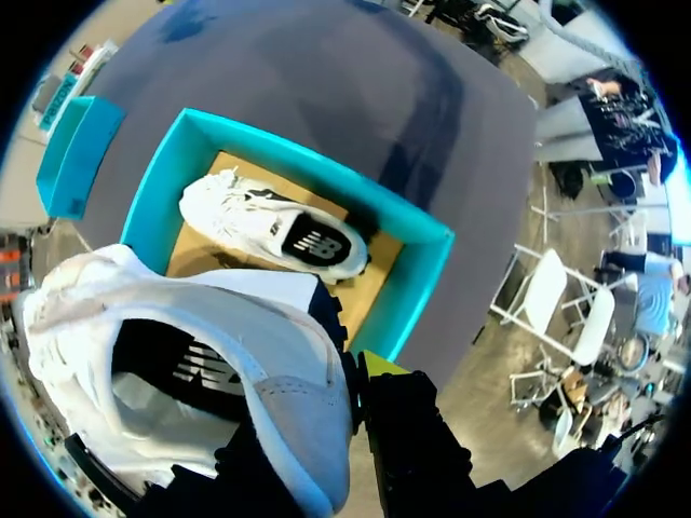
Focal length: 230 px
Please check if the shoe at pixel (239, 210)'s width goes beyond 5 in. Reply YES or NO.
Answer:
NO
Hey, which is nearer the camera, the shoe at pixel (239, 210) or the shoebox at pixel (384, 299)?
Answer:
shoe
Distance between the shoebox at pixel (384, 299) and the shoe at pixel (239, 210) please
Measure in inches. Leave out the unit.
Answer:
9.2
